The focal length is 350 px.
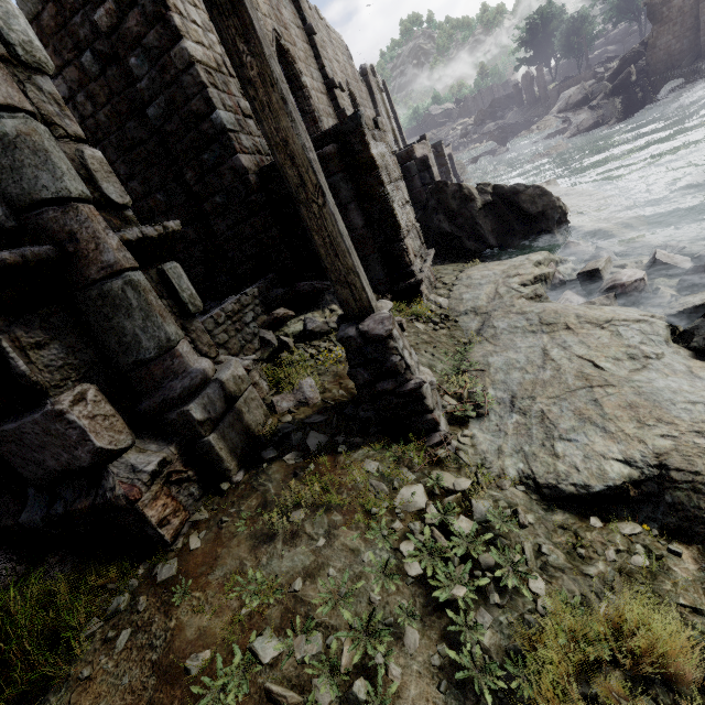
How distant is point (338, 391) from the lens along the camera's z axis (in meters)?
4.34

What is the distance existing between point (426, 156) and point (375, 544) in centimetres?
1445

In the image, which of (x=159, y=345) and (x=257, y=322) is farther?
(x=257, y=322)

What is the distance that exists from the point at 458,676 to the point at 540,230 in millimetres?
10511

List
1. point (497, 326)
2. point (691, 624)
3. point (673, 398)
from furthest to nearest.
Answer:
point (497, 326) → point (673, 398) → point (691, 624)

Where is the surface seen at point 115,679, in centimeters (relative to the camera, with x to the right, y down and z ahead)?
(-141, 194, 210)

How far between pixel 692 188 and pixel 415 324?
10981 millimetres

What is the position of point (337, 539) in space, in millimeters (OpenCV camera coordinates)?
(-111, 1388, 2621)

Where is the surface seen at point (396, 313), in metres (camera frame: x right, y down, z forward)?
(0.81, -0.73, 6.57)

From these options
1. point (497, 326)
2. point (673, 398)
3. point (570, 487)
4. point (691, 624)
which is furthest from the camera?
point (497, 326)

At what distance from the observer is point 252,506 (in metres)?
3.01

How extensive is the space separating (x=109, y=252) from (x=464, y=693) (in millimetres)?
3863

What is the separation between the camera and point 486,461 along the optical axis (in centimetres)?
339

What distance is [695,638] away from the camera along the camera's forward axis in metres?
1.99

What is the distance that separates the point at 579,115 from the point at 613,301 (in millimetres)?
43503

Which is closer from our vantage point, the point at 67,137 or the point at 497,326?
the point at 67,137

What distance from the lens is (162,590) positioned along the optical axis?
8.25 ft

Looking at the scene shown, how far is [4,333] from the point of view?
2.41 meters

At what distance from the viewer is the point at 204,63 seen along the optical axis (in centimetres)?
608

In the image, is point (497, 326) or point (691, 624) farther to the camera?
point (497, 326)

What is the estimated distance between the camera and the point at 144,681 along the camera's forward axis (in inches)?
80.7

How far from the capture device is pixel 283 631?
2.15m

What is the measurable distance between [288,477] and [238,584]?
93 centimetres
